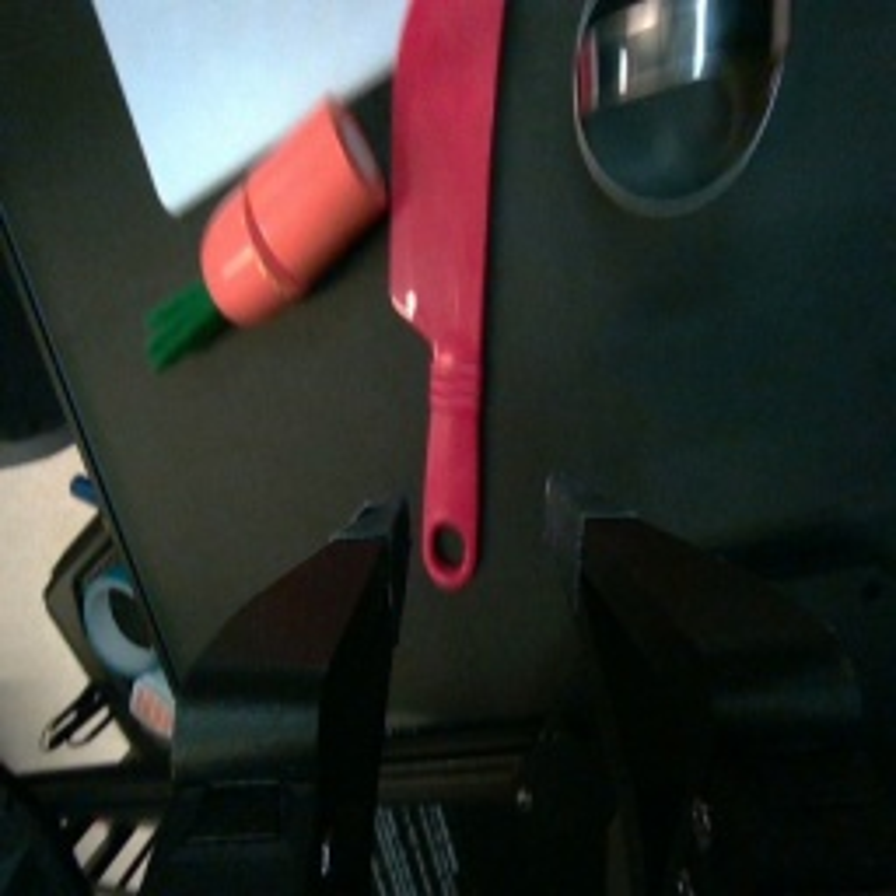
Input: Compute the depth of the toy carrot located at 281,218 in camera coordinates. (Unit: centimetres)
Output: 19.9cm, roughly.
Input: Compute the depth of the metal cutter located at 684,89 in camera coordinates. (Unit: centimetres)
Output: 17.1cm, roughly.
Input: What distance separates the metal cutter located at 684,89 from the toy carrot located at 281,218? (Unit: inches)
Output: Around 5.5in.
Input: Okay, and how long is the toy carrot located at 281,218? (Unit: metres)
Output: Around 0.122m, longest side.
